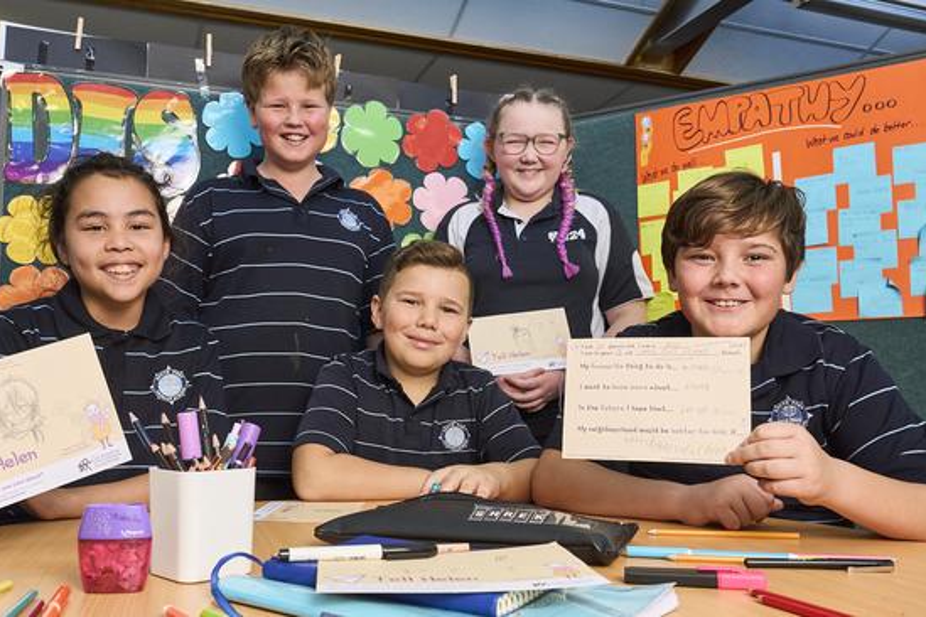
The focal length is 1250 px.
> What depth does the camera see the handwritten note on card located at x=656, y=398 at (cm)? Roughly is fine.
Depth: 133 centimetres.
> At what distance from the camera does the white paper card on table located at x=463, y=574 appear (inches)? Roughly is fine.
Looks like 40 inches.
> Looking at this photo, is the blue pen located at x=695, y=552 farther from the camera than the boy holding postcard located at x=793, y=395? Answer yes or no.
no
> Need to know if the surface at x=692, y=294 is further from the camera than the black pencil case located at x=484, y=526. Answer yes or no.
yes
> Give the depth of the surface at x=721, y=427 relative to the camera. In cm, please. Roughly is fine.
It's 130 centimetres away.
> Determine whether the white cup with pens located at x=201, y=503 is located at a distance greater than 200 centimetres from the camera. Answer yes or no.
no
